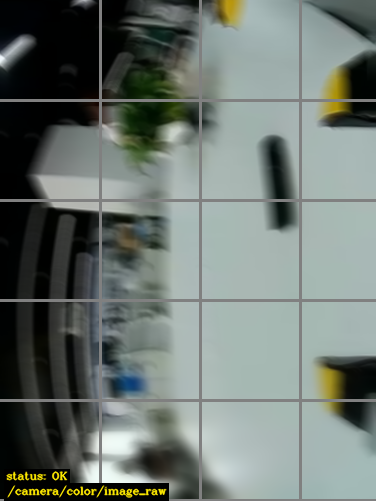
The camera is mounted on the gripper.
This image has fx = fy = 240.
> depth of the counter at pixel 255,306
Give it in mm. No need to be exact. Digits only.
384
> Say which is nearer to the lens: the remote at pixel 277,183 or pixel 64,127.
remote at pixel 277,183
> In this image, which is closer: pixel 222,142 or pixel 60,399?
pixel 222,142
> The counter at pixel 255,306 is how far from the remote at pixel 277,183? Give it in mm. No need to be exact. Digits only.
207
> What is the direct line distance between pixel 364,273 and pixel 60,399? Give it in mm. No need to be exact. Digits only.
4918
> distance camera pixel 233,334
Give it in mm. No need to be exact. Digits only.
453
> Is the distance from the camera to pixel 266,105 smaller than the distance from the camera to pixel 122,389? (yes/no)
Yes
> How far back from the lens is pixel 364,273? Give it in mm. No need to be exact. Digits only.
185
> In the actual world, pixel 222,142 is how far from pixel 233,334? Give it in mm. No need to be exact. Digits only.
454
